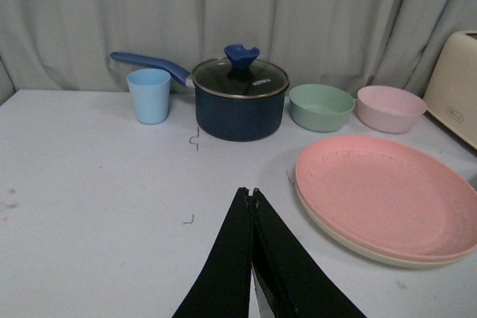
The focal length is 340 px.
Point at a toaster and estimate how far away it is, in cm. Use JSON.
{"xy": [455, 91], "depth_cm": 59.7}
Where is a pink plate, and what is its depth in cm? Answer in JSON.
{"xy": [386, 199], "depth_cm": 45.6}
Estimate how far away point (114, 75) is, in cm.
69.9
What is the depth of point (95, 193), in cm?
46.7
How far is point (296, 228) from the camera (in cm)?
41.9
